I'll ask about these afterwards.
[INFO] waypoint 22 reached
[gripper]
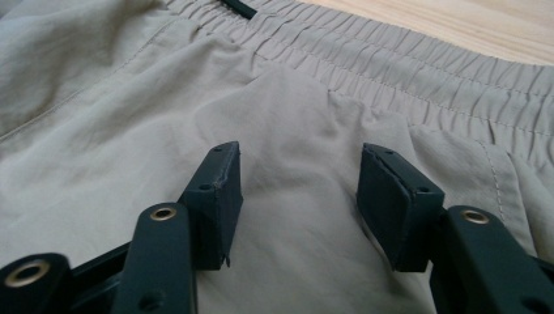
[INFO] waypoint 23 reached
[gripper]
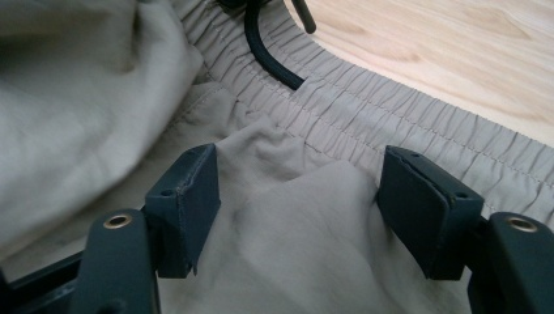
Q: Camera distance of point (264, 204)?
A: 0.103 m
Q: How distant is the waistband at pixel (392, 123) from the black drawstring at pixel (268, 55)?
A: 0.067 m
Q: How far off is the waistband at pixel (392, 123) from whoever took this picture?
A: 0.120 m
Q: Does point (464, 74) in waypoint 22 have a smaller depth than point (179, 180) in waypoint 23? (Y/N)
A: N
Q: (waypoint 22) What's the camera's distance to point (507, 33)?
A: 0.160 m
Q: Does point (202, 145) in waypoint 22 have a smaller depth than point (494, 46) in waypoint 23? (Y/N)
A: Y
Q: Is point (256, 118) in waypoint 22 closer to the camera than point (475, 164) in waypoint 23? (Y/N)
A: N
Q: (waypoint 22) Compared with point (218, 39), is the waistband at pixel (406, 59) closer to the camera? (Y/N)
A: Y
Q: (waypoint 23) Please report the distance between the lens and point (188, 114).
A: 0.128 m
